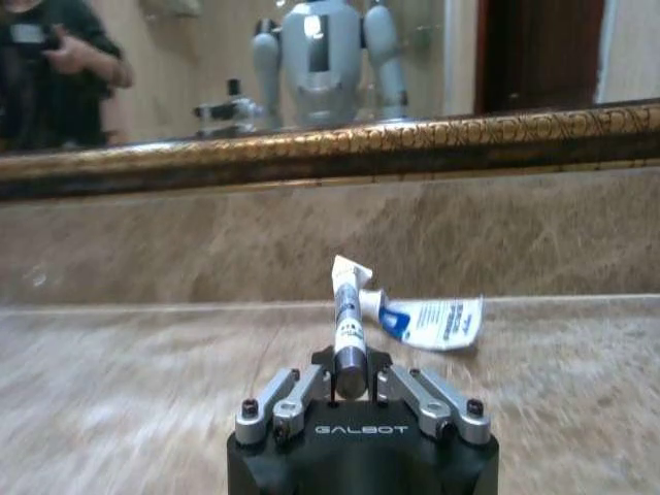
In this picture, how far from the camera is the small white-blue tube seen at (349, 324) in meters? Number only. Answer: 0.226
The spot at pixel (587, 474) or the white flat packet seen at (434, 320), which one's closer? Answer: spot at pixel (587, 474)
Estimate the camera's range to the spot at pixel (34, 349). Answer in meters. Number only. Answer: 0.425
